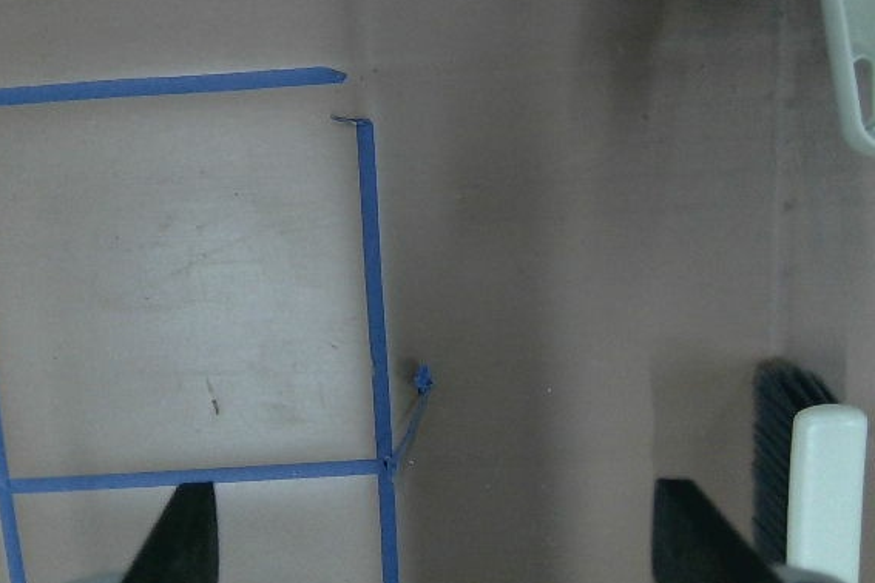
What is the remaining forward travel for the fingers to reach the brush handle located at (829, 432)? -> 21.2 centimetres
How far left or right of the fingertips is the brush handle located at (829, 432)? -> right: 22.0 centimetres
